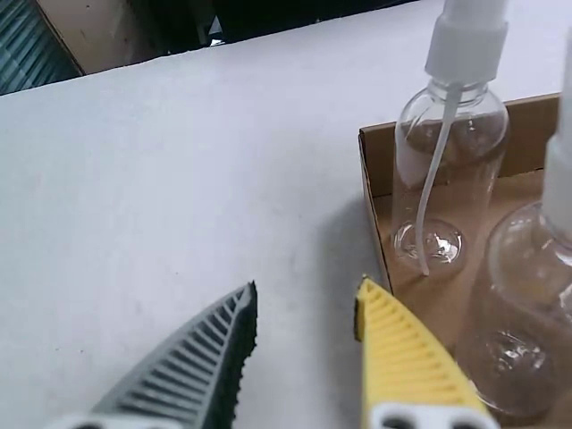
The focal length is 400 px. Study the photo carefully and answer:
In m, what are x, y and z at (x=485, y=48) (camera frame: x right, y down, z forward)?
(0.074, -0.062, 0.150)

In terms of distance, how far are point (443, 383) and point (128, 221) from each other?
33.1 centimetres

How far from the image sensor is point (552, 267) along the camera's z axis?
14.6cm

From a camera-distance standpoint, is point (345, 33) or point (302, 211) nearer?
point (302, 211)

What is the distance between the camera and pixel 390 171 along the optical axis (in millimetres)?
301

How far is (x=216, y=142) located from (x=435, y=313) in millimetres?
265

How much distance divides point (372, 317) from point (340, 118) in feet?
1.03

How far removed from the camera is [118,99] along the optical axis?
510 millimetres

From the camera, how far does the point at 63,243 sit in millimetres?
363

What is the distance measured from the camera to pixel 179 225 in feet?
1.14

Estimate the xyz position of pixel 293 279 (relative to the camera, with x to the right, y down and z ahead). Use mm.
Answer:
(5, 45, 291)

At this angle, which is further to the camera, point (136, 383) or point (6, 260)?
point (6, 260)

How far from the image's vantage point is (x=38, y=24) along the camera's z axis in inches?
47.93

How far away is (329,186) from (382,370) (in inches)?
10.20

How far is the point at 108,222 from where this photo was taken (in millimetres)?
368

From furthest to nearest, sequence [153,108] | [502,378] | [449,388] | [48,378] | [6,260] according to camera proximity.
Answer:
1. [153,108]
2. [6,260]
3. [48,378]
4. [502,378]
5. [449,388]

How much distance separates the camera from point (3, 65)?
3.681 ft

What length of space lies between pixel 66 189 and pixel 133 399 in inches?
15.23

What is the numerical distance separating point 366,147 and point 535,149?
0.12 metres

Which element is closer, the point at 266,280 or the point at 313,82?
the point at 266,280

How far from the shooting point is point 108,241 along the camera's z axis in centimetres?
35.2

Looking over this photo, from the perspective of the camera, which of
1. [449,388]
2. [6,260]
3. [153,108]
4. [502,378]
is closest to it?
[449,388]

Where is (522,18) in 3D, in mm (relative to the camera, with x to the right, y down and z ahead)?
(258, -216, 439)
